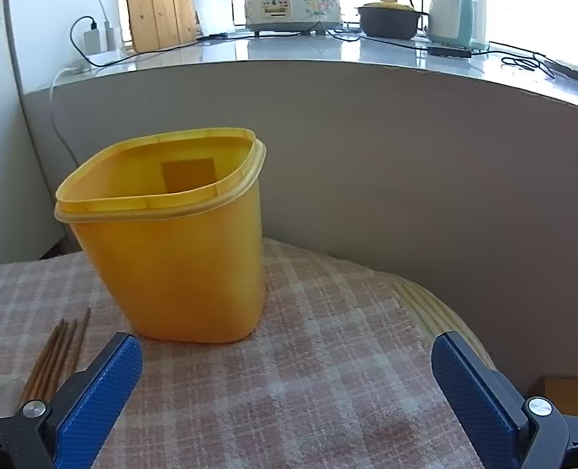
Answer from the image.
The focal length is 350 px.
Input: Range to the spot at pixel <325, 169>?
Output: 36.8 cm.
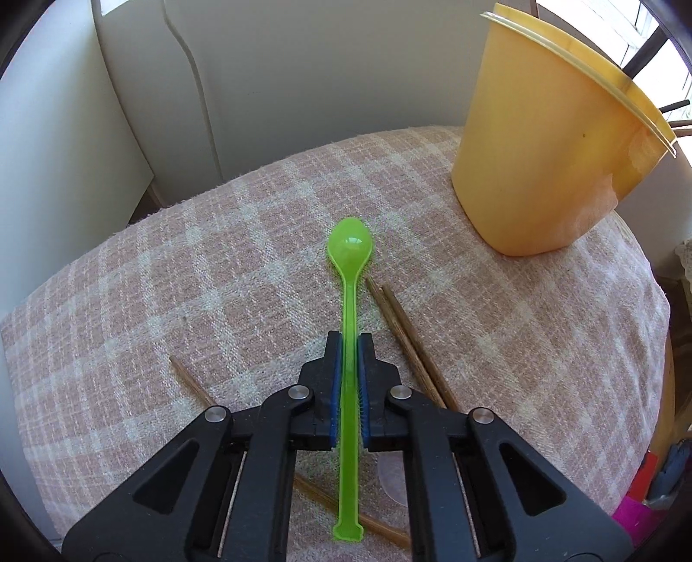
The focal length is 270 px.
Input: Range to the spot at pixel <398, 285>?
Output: 14.3 cm.
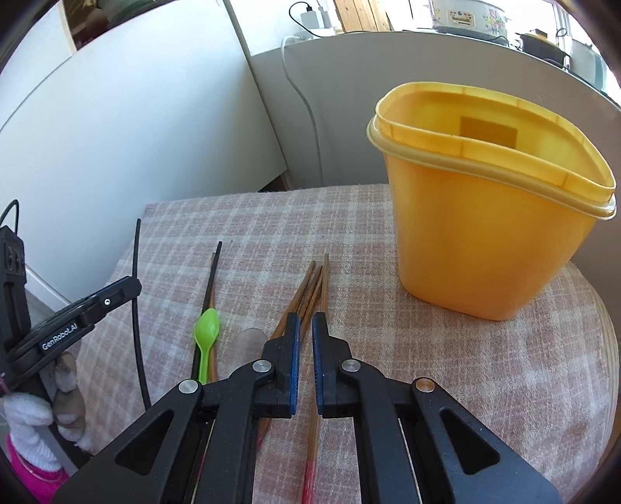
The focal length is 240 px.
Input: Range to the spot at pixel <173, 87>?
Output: 30.8 cm.
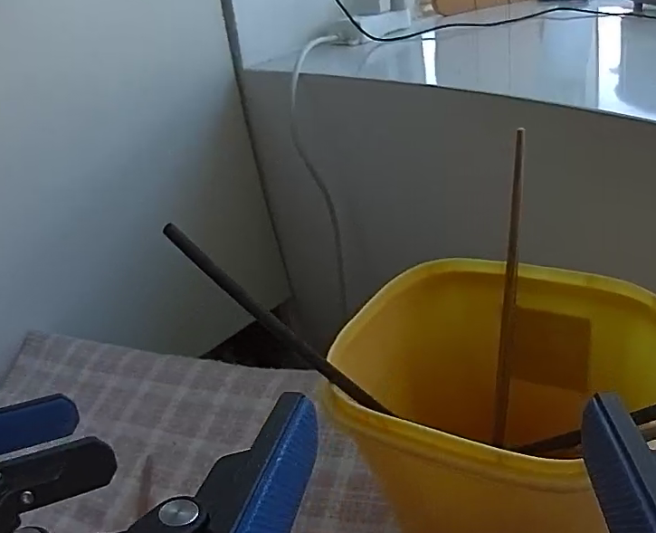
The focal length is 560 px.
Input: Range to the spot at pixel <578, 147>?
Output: 32.8 cm.
